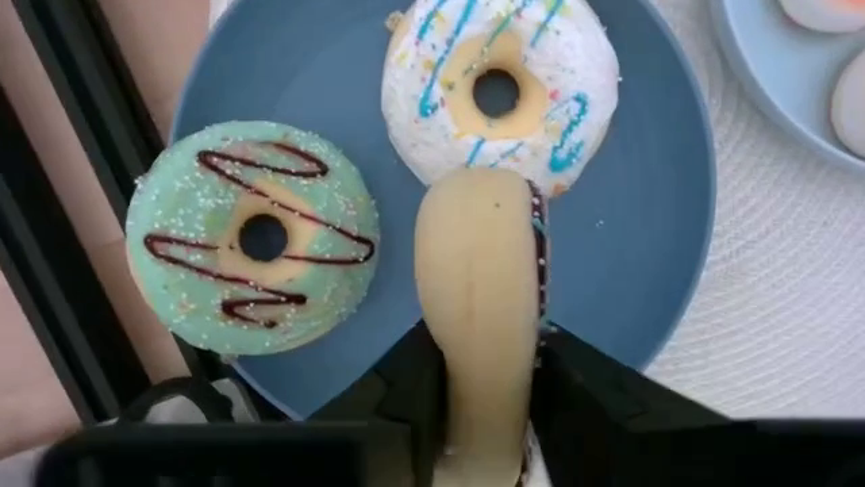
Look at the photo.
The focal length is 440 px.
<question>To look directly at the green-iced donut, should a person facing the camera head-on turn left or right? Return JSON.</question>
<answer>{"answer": "right"}</answer>
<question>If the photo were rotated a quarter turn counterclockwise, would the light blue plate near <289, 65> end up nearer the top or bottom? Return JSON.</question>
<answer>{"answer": "bottom"}</answer>
